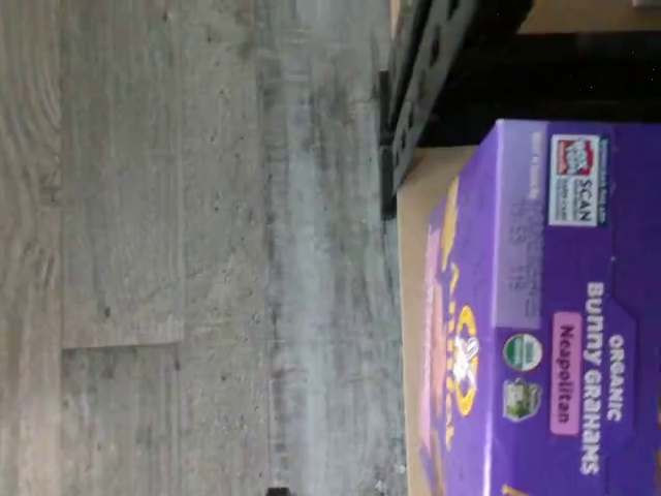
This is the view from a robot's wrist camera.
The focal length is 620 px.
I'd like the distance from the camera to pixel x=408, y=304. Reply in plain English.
The range from the camera to pixel x=408, y=304 is 14.5 in.
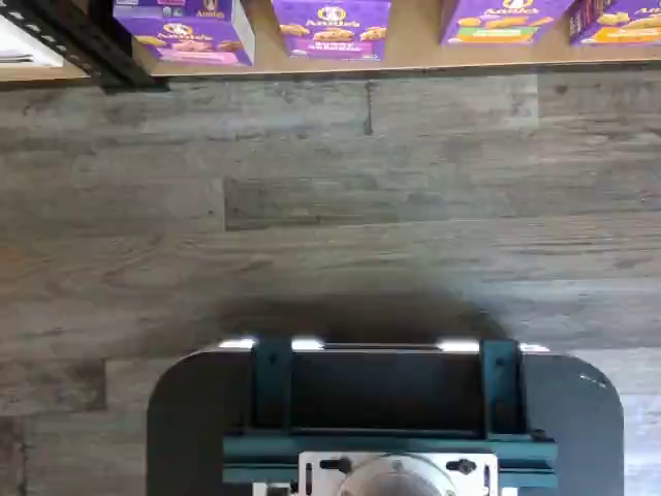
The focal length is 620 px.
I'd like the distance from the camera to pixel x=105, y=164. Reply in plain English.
The range from the camera to pixel x=105, y=164 is 39.8 in.
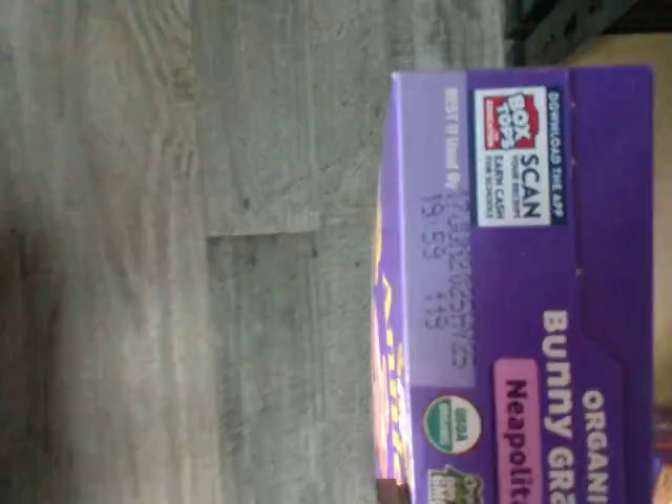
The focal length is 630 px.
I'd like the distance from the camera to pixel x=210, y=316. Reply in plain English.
The range from the camera to pixel x=210, y=316 is 18.6 in.
